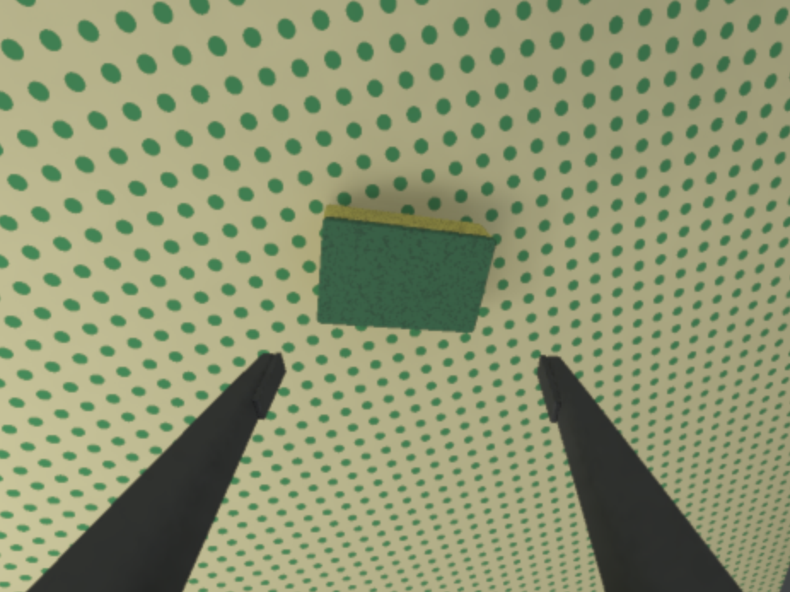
Comparing distances from the fingertips to point (789, 86) and to the sponge located at (401, 270), the shorter one belongs to the sponge located at (401, 270).
